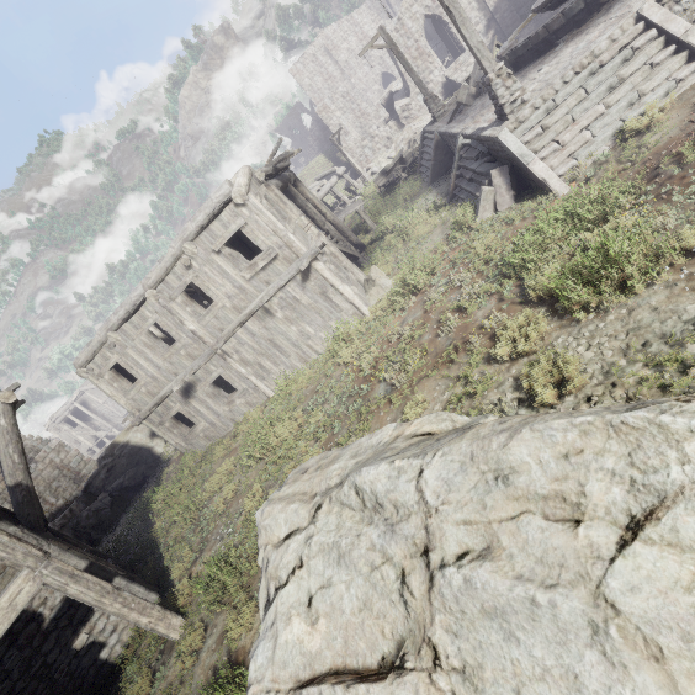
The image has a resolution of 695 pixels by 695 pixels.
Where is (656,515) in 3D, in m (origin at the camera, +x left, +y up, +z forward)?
(-1.61, -0.88, 2.12)

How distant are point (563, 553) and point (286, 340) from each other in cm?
1131

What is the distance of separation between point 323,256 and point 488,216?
5103 mm

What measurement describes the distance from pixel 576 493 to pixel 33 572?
890 cm

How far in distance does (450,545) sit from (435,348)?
6.03 meters

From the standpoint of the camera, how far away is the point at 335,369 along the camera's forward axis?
459 inches

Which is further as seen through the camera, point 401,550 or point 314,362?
point 314,362

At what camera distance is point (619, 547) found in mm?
2165

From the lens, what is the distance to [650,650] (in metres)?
1.93

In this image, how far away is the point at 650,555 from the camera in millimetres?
2073

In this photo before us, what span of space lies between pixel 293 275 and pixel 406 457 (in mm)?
9206

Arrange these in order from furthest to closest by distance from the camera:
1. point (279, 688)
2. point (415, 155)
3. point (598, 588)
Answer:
point (415, 155)
point (279, 688)
point (598, 588)

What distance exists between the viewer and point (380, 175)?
79.3 feet

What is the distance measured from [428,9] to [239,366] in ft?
104

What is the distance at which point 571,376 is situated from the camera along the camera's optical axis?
17.6ft

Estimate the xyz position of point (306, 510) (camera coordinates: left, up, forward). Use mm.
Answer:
(484, -1874, 4565)

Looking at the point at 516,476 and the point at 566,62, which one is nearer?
the point at 516,476

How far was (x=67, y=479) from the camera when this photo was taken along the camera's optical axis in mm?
23171

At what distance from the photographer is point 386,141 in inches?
1324

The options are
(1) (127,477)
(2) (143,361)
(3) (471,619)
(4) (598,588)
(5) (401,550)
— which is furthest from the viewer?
(1) (127,477)

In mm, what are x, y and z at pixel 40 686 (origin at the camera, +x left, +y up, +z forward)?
(6434, -7078, 8207)

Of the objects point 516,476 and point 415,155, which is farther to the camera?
point 415,155

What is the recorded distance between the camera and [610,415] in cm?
233
